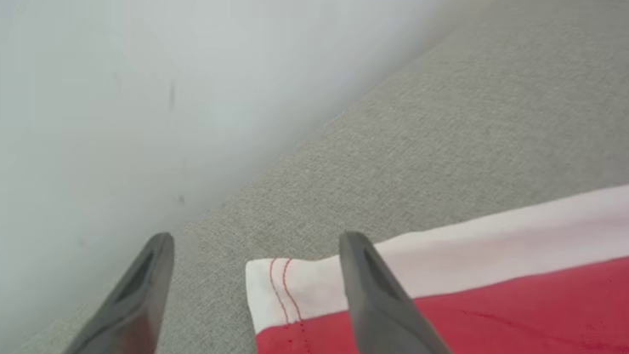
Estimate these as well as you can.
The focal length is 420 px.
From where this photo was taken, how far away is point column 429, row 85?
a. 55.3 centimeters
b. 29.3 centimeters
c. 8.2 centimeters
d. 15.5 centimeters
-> b.
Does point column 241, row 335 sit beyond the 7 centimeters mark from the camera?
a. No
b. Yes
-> b.
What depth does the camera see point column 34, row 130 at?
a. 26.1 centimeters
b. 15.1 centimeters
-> a.
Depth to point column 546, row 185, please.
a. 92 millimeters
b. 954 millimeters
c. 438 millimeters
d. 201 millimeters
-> d.
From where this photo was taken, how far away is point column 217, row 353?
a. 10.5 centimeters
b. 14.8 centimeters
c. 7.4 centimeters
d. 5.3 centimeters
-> b.
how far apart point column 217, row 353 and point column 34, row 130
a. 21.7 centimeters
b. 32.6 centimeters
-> a.
